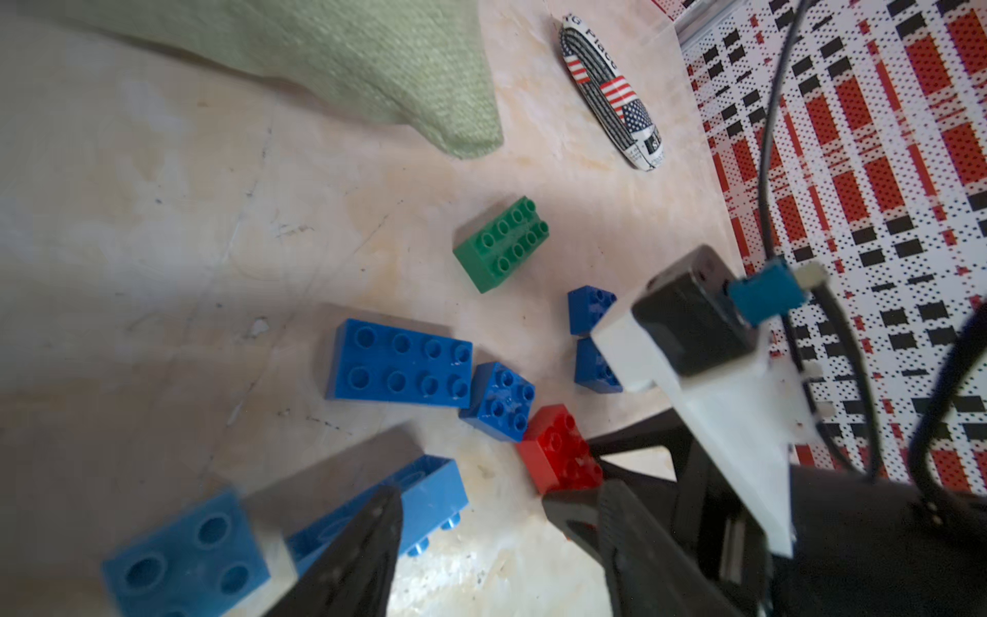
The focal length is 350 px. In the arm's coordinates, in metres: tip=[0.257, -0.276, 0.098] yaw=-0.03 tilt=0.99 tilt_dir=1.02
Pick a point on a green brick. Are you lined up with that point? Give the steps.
Green brick: pixel (495, 251)
Spot straight below the gripper: (411, 481)
Gap right in the image ≈ 0.048 m
Gap up in the image ≈ 0.115 m
Image right, in the arm's axes = (cos(yaw), sin(yaw)) = (cos(-0.03), sin(-0.03)) = (1.000, -0.030)
Image up, in the arm's axes = (-sin(yaw), cos(yaw)) = (0.030, 1.000)
Move = gap right × image right + gap up × image up = 0.048 × (1.000, -0.030) + 0.115 × (0.030, 1.000) = (0.051, 0.114) m
New position = tip + move = (0.257, -0.276) + (0.051, 0.114) = (0.308, -0.162) m
Length of the move = √(0.051² + 0.114²) = 0.125 m
Lined up (within 0.02 m)? 0.125 ≥ 0.02, so no
